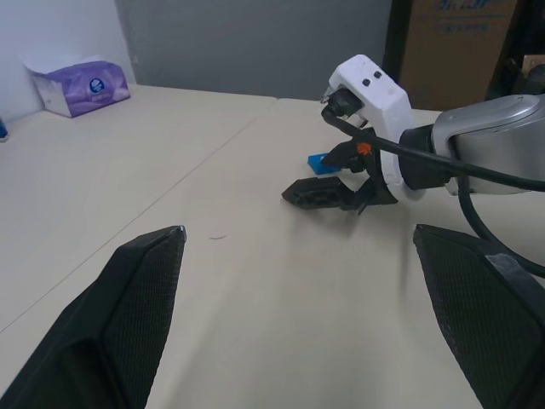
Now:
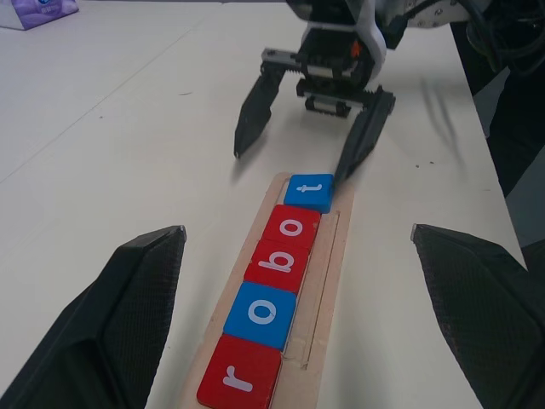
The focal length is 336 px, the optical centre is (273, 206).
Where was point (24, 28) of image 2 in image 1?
[71, 115]
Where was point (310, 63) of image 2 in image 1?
moved
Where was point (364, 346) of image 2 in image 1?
out of view
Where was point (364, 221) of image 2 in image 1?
out of view
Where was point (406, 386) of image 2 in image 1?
out of view
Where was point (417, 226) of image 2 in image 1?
on the gripper
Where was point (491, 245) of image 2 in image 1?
on the gripper
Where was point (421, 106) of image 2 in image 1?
hidden
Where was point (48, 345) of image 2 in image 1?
on the gripper
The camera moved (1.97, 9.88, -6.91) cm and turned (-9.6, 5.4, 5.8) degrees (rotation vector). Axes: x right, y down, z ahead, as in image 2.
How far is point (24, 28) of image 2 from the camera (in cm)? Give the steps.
Same point in image 1: (71, 115)
Lens distortion: too large to triangulate
Depth ≈ 57.3 cm
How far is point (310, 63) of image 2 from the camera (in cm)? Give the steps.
Same point in image 1: it moved, so can't triangulate
Depth ≈ 23.3 cm
